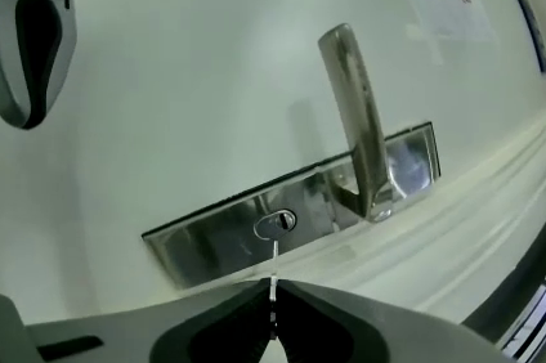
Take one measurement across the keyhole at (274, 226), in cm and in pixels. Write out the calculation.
Physical size ≈ 3.9 cm
Edge pixels: (257, 235), (295, 216)
Apparent size = √((295 − 257)² + (235 − 216)²) = 42 px
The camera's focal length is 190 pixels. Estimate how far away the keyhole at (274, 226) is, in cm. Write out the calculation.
Distance from the camera = focal length × physical size ÷ apparent size = 190 × 3.9 ÷ 42 = 17.6 cm
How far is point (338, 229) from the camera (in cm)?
18.3
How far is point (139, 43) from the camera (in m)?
0.138
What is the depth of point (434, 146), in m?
0.191
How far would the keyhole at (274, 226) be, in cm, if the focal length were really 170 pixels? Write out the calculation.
Distance from the camera = focal length × physical size ÷ apparent size = 170 × 3.9 ÷ 42 = 15.8 cm
